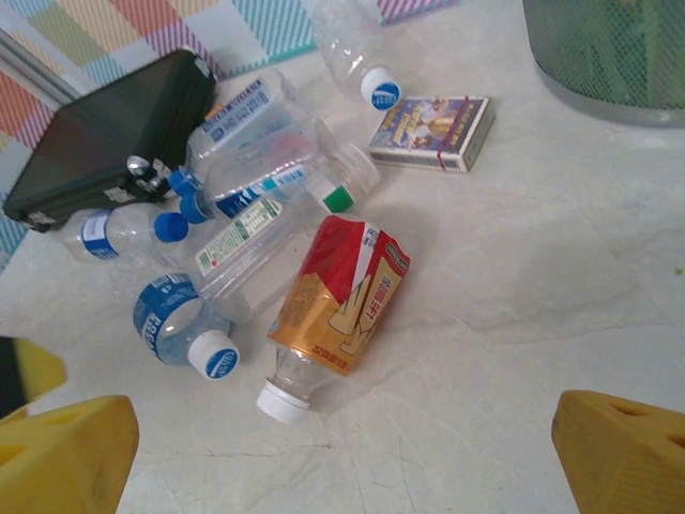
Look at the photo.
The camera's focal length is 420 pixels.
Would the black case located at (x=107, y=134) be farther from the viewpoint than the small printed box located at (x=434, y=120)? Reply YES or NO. YES
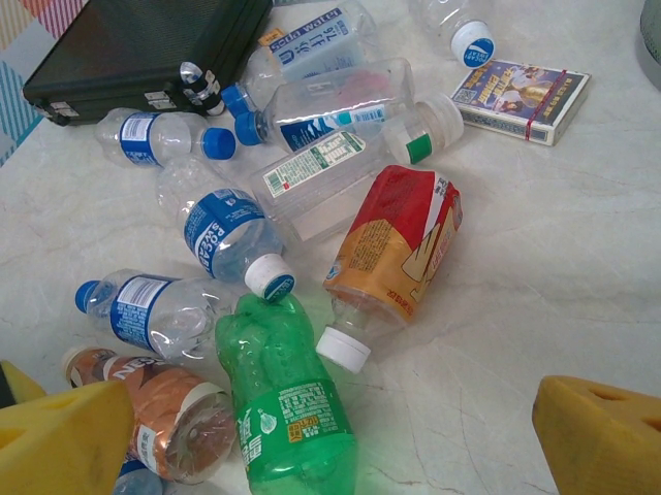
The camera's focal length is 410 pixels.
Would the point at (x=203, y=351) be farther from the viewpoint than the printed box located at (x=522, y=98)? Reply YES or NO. NO
